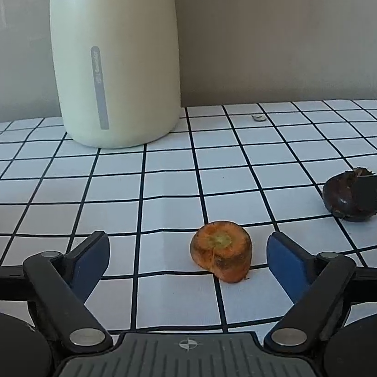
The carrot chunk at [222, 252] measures 3.8 centimeters across.
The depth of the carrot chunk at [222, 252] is 18.4 centimeters.
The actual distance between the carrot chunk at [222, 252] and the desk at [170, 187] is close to 10.5 centimeters.
